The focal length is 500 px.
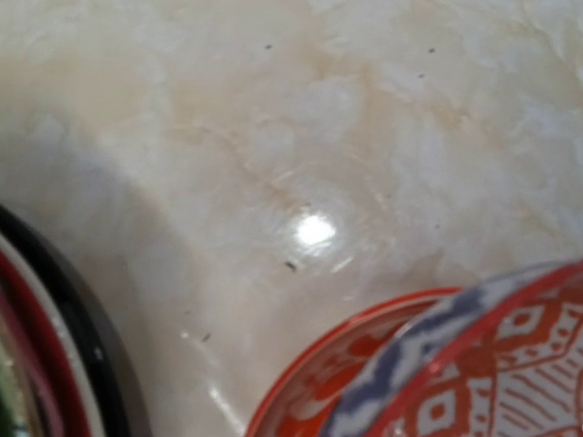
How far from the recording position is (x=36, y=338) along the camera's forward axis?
12.9 centimetres

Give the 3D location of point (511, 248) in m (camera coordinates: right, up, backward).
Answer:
(0.084, -0.011, -0.181)

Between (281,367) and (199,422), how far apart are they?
3.6cm

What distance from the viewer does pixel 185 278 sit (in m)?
0.18

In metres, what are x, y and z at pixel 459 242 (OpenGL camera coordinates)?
(0.063, -0.009, -0.182)

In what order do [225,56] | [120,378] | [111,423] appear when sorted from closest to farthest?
[111,423] → [120,378] → [225,56]

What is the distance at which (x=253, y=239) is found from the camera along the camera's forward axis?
0.599 ft

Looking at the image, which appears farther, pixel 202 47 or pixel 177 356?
pixel 202 47

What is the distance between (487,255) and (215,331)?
10.5 centimetres

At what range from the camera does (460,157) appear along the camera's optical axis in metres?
0.19

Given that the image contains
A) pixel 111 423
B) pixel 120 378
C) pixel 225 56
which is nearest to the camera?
pixel 111 423

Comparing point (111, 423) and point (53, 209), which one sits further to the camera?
point (53, 209)

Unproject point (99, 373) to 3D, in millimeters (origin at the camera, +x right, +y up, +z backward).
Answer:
(-59, -48, -145)

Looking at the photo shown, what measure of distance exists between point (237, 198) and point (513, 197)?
10.6 centimetres

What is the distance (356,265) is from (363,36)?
9.3 cm

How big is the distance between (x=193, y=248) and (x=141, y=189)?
0.03 meters

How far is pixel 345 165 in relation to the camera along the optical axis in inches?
7.36

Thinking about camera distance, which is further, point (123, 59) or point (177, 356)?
point (123, 59)

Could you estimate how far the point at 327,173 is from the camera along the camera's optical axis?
186mm

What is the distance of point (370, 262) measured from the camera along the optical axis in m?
0.18

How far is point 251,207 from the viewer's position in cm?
18.5

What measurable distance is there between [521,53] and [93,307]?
201 millimetres

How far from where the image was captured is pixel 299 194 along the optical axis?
18.5 cm
